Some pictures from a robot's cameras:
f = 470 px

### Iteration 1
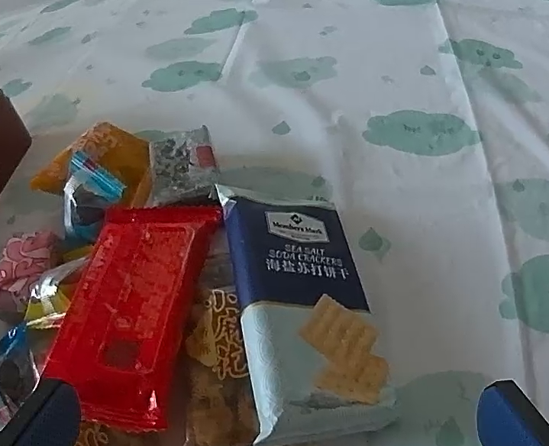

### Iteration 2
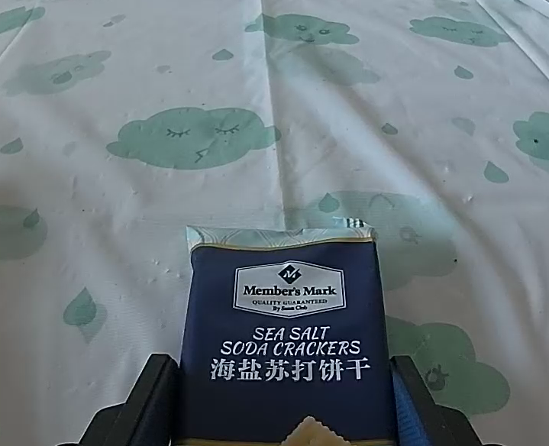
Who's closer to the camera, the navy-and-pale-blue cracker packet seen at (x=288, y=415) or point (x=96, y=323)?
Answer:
navy-and-pale-blue cracker packet seen at (x=288, y=415)
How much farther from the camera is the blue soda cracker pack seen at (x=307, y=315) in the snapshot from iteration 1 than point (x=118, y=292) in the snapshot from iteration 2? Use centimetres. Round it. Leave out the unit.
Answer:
3
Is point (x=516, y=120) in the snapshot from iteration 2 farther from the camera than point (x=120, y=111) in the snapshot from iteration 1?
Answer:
no
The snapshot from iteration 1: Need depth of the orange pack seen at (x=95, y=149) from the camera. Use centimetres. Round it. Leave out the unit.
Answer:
26
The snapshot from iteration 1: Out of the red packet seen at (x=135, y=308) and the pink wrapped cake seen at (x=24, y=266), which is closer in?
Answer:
red packet
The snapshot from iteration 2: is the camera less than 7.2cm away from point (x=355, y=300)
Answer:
no
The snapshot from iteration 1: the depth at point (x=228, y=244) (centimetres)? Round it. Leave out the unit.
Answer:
22
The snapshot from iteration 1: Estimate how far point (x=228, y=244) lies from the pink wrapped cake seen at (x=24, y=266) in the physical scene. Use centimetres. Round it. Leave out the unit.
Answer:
11
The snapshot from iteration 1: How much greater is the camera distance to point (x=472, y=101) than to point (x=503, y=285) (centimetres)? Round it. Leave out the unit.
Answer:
9
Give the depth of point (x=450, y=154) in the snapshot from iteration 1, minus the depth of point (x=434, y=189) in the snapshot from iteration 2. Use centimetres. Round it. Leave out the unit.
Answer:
8
